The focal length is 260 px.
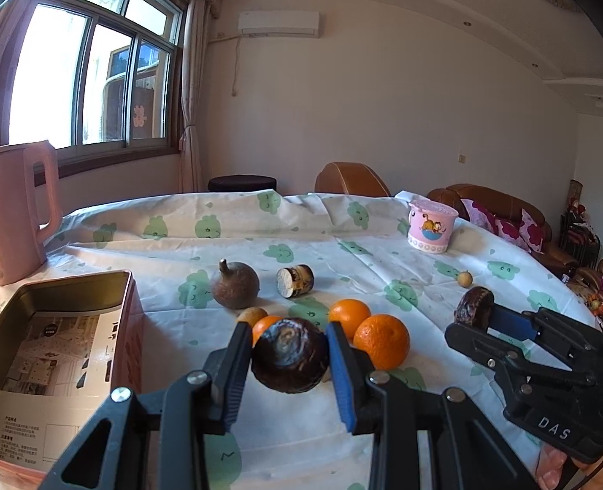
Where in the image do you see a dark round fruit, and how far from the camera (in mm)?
[290,361], 101 mm

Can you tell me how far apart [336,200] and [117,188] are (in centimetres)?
149.8

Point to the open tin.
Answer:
(43,287)

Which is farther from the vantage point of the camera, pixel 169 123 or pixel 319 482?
pixel 169 123

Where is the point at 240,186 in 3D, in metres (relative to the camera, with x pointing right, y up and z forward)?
(-0.491, 0.480, 2.017)

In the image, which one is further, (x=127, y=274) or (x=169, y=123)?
(x=169, y=123)

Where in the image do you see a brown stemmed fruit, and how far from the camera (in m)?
(236, 286), 0.232 m

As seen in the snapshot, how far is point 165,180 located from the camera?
6.299 feet

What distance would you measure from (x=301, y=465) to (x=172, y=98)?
255.8 cm

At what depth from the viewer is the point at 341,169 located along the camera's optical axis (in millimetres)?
1523

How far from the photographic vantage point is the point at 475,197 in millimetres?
2278

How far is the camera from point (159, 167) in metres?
1.820

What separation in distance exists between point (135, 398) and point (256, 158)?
260.6cm

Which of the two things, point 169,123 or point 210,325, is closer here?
point 210,325

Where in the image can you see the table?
(338, 245)

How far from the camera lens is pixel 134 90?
4.361 feet

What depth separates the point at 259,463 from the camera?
0.106 meters

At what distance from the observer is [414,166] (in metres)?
2.485

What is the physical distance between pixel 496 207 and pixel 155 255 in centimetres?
314.9

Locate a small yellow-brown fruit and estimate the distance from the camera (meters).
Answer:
(252, 313), 0.209 meters

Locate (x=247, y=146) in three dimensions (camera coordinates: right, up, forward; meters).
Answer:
(-0.529, 0.993, 2.421)

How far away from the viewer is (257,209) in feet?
1.502
